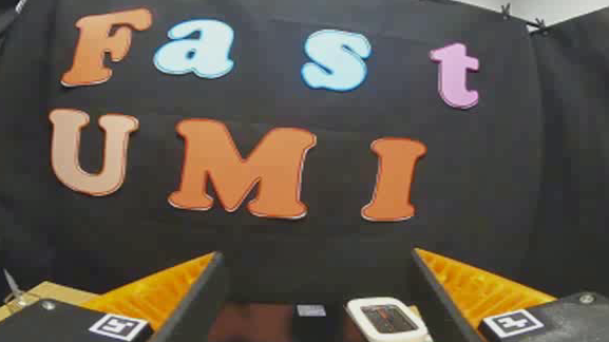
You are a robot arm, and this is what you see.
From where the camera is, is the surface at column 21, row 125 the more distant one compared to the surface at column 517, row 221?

No.

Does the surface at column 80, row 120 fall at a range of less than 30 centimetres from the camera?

No.

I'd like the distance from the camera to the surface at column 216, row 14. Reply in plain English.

The distance between the lens and the surface at column 216, row 14 is 84.0 centimetres.

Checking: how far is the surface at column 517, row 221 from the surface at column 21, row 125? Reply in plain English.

The estimated distance from the surface at column 21, row 125 to the surface at column 517, row 221 is 158.9 centimetres.

